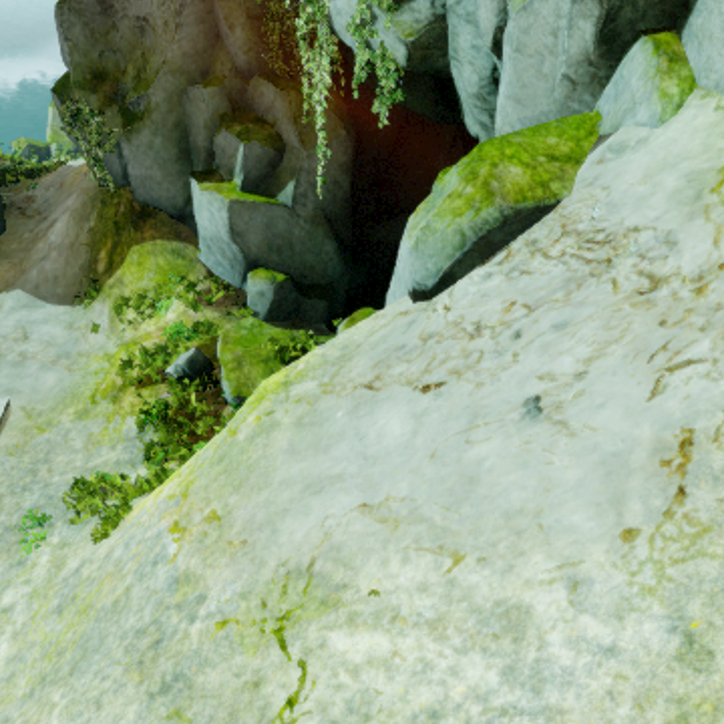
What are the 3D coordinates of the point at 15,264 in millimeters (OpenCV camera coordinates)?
(-10411, -2726, 20003)

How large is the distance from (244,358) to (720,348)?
10.8m

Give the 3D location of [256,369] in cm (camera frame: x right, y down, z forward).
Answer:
(-233, 27, 1426)

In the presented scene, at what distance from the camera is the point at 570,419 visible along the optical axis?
546 centimetres

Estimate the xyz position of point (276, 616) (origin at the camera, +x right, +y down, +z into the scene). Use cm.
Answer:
(-83, 247, 587)

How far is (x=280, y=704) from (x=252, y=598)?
46.5 inches

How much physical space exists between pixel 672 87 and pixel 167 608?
791cm

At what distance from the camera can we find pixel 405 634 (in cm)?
509

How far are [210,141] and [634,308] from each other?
43.1 feet

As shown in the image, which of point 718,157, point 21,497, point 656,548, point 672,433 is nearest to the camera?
point 656,548

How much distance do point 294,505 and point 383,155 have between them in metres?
12.7

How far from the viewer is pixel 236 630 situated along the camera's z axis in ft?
19.8

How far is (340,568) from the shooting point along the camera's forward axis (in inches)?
230

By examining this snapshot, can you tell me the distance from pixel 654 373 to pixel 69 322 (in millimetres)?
16461

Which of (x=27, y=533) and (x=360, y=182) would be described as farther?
(x=360, y=182)

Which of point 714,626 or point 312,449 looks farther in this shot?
point 312,449

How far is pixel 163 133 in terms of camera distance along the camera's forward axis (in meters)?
17.1

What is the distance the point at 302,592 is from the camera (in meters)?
5.89

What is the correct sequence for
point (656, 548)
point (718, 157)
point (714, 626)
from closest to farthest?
point (714, 626) → point (656, 548) → point (718, 157)

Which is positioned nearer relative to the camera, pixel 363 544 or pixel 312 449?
pixel 363 544

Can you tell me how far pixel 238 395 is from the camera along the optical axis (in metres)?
13.8

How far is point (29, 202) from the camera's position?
73.3 ft

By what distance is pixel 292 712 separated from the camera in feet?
17.0
